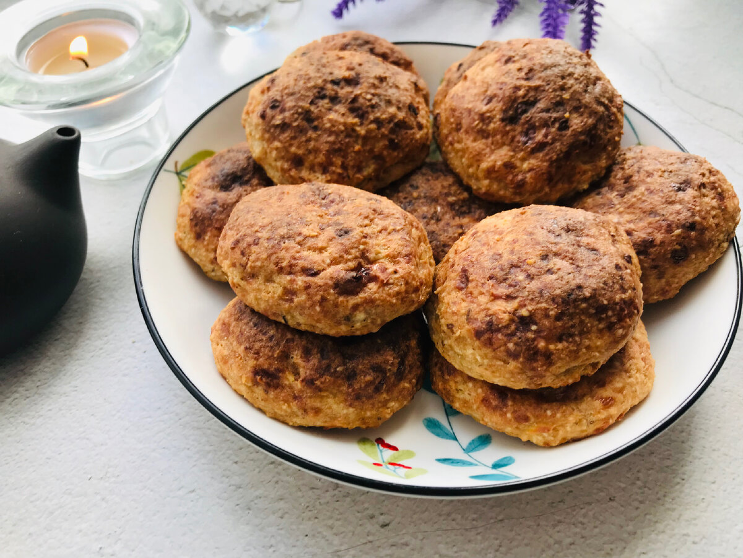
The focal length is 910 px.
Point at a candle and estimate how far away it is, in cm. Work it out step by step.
Location: (79, 47)
Edges: (26, 60), (136, 30)
Span in pixels = √((136 − 26)² + (60 − 30)²) = 114 px
Real span ≈ 4.1 cm
Depth = focal length × real span ÷ span in pixels = 910 × 4.1 ÷ 114 = 32.7 cm
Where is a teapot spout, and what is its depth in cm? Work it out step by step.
Location: (52, 165)
Edges: (46, 131), (60, 205)
Span in pixels = √((60 − 46)² + (205 − 131)²) = 75 px
Real span ≈ 2.3 cm
Depth = focal length × real span ÷ span in pixels = 910 × 2.3 ÷ 75 = 27.9 cm
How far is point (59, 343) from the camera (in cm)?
30.0
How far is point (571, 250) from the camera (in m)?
0.241
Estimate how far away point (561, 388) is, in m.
0.245
